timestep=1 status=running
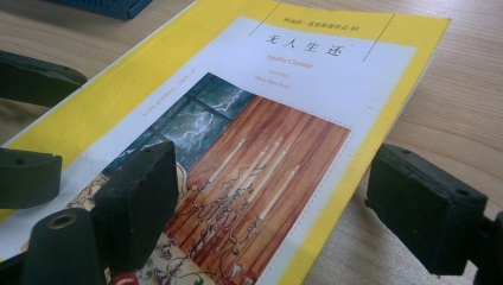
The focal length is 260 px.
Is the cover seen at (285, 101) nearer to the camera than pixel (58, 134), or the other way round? the cover seen at (285, 101)
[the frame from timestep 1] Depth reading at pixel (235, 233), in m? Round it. ~0.09 m
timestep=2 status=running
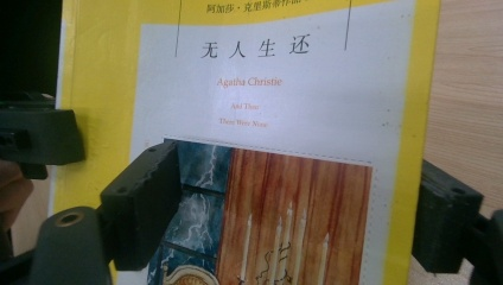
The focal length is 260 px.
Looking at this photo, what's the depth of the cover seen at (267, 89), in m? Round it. ~0.09 m
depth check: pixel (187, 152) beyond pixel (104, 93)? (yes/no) no
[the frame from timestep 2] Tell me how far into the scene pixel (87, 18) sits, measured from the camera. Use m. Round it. ~0.11 m
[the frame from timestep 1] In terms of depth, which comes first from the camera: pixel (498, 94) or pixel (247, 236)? pixel (247, 236)
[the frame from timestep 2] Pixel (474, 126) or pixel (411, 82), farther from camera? pixel (474, 126)
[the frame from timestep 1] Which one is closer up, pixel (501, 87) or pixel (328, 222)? pixel (328, 222)
